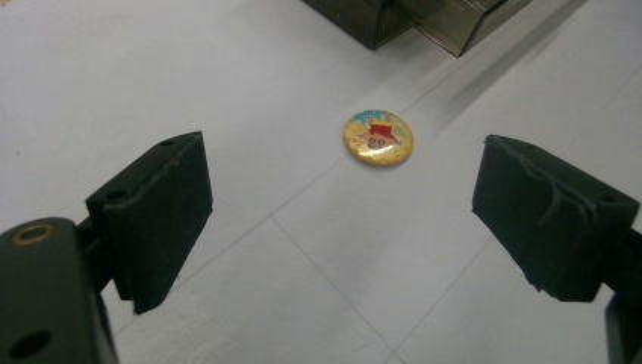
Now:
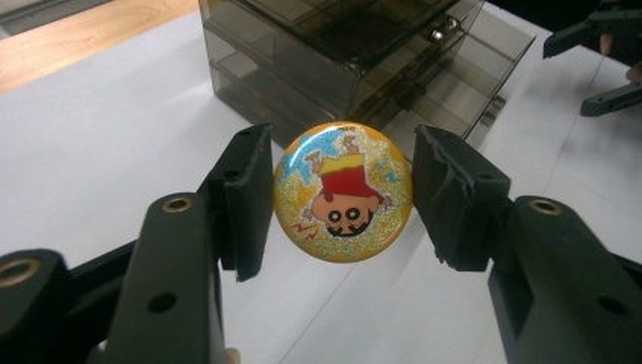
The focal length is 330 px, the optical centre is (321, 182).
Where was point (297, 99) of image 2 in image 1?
out of view
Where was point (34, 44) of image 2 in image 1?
out of view
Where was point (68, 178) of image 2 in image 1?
[137, 34]
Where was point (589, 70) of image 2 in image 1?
out of view
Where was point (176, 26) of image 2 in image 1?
out of view
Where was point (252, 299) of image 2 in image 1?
[285, 136]
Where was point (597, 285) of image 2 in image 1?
on the gripper
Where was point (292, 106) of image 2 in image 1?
out of view
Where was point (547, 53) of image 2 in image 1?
out of view
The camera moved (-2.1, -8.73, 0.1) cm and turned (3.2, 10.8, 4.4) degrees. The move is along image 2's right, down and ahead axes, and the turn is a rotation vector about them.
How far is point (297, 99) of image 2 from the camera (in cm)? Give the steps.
Match in image 1: out of view, so can't triangulate
Depth ≈ 22.0 cm
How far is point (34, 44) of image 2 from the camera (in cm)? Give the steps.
Match in image 1: out of view, so can't triangulate
Depth ≈ 32.3 cm
